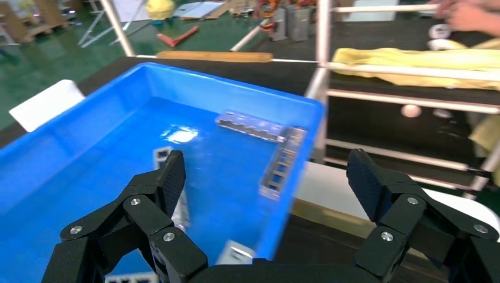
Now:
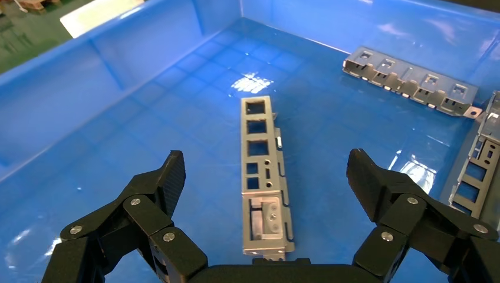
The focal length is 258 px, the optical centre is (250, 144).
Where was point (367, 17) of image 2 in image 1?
[224, 94]
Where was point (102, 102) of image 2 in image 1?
[56, 166]
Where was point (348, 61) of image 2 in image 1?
[219, 119]
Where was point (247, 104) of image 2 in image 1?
[159, 152]
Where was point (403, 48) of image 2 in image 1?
[247, 109]
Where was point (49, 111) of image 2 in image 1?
[18, 177]
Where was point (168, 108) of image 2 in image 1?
[106, 164]
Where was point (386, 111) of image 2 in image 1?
[242, 145]
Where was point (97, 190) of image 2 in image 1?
[62, 222]
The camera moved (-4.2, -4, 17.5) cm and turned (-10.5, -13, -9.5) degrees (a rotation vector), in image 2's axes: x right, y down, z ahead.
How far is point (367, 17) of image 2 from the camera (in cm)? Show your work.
Same point in image 1: (224, 94)
Lens distortion: small
Without the rotation = (224, 94) rotated by (10.5, 13, 9.5) degrees = (296, 43)
Parallax in x = 296 - 367 = -71 px
Pixels from centre = 296 - 250 = 46 px
Depth = (focal length * move right - pixels from centre * move ahead) / parallax = (258 * (-4.2) - 46 * 17.5) / (-71) = (-1083.6 - 805) / (-71) = -1888.6 / (-71) = 26.6 cm
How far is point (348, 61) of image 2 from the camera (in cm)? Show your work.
Same point in image 1: (219, 119)
Lens distortion: small
Without the rotation = (219, 119) rotated by (10.5, 13, 9.5) degrees = (286, 70)
Parallax in x = 286 - 348 = -62 px
Pixels from centre = 286 - 250 = 36 px
Depth = (focal length * move right - pixels from centre * move ahead) / parallax = (258 * (-4.2) - 36 * 17.5) / (-62) = (-1083.6 - 630) / (-62) = -1713.6 / (-62) = 27.6 cm
